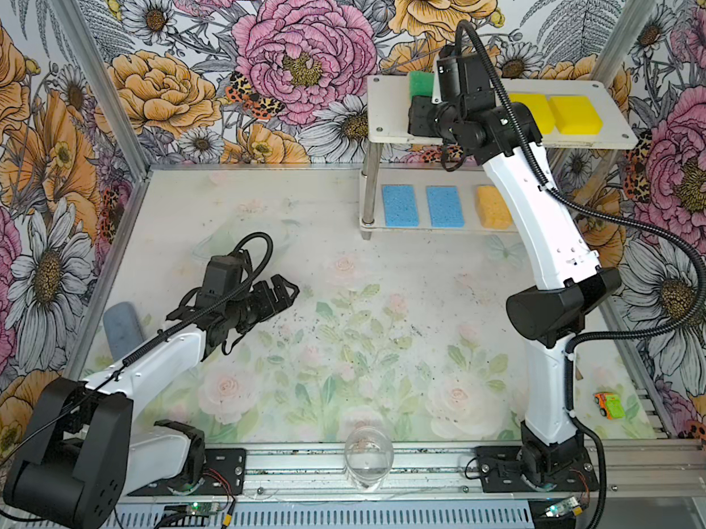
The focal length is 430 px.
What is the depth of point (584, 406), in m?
0.837
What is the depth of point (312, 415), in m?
0.812
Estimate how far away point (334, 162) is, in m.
1.285
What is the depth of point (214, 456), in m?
0.761
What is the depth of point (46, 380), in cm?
85.9
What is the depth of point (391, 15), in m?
0.957
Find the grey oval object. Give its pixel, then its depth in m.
(122, 327), 0.906 m
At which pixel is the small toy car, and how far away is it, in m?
(610, 406), 0.805 m
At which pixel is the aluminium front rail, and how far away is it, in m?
(276, 473), 0.765 m
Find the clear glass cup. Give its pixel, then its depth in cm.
(368, 453), 78.3 cm
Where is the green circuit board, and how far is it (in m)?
(571, 503), 0.721 m
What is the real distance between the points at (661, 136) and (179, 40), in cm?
105.8
